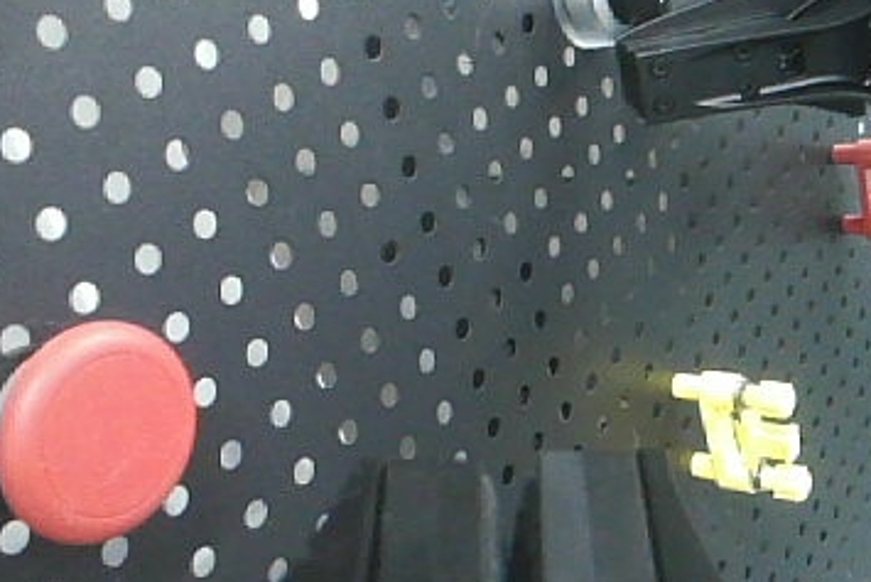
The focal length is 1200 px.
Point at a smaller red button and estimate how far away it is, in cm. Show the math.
Position in the image: (96, 430)
Edge pixels: (3, 494), (187, 371)
Span in pixels = sqrt((187 - 3)**2 + (494 - 371)**2) = 221 px
Real span ~ 3.9 cm
Distance = focal length * real span / span in pixels = 1200 * 3.9 / 221 = 21.2 cm
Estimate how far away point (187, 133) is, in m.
0.247
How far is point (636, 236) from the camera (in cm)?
39.7
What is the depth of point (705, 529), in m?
0.435
